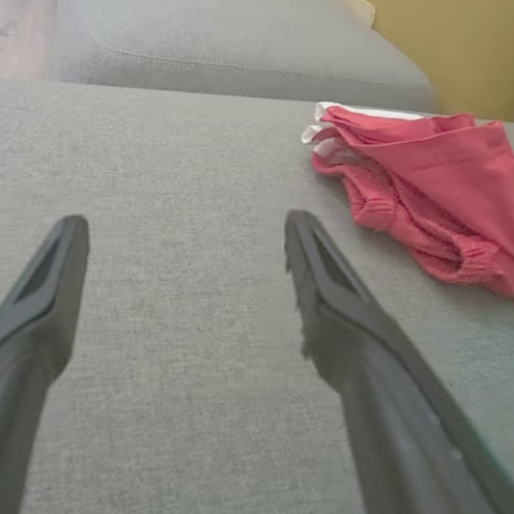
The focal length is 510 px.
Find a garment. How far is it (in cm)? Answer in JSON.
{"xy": [445, 190], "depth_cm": 28.0}
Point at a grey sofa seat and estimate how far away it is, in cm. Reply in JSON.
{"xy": [187, 16], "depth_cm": 72.2}
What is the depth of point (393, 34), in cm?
95.6
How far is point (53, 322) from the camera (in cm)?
8.1
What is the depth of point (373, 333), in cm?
7.2
